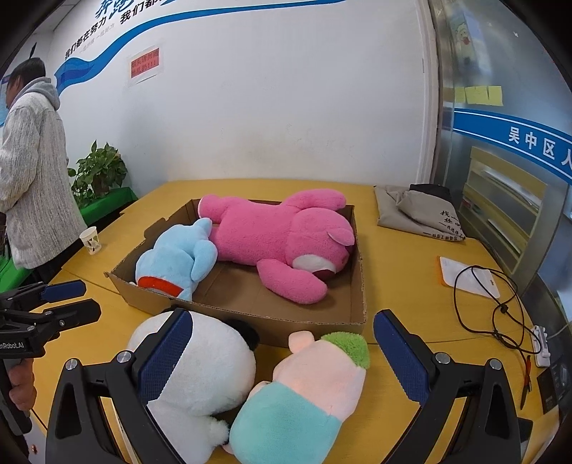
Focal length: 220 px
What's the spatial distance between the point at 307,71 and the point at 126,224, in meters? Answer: approx. 0.909 m
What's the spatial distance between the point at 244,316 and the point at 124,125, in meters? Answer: approx. 1.313 m
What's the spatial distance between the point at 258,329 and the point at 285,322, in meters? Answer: approx. 0.046 m
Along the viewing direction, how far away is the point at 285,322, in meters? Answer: approx. 0.252 m
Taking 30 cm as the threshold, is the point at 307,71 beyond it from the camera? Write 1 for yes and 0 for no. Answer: 1
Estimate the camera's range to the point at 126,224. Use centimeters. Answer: approx. 64.9 cm
